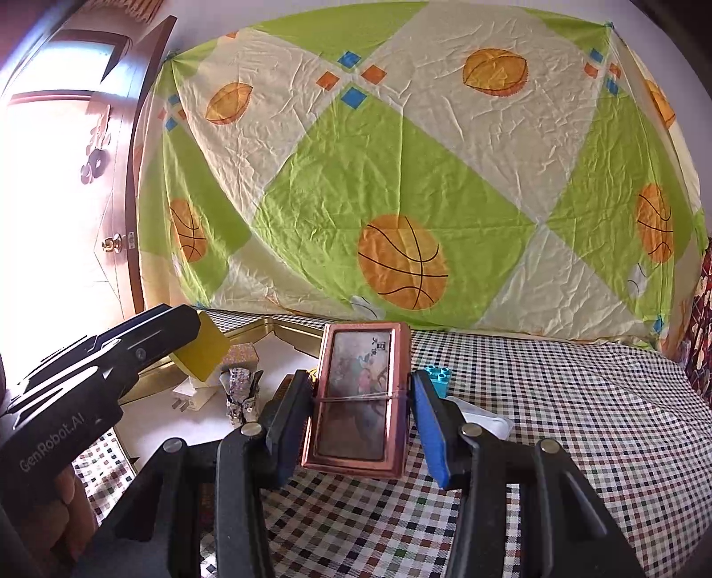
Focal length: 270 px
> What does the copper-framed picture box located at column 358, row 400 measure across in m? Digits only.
0.039
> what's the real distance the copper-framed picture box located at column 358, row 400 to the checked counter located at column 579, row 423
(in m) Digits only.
0.281
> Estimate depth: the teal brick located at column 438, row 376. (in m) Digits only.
0.271
